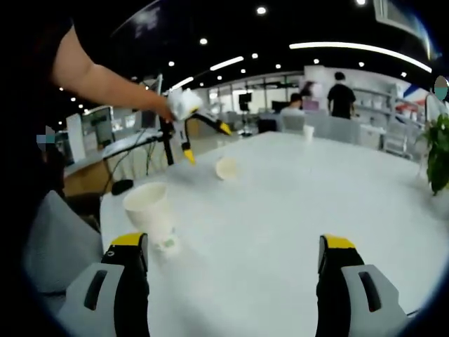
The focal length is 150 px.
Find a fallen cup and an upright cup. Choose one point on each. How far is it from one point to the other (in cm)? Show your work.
Fallen cup: pixel (227, 168), depth ≈ 45.5 cm
Upright cup: pixel (149, 210), depth ≈ 16.0 cm
Gap in the image plane ≈ 10.5 cm
Depth gap = 45.5 - 16.0 = 29.5 cm
Straight-line distance = √(gap in the image plane² + depth gap²) = √(10.5² + 29.5²) = 31.3 cm
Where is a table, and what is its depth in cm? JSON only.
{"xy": [294, 210], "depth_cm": 28.4}
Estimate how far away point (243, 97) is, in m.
4.28
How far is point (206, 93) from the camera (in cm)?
540.5
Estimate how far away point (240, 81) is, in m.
5.17
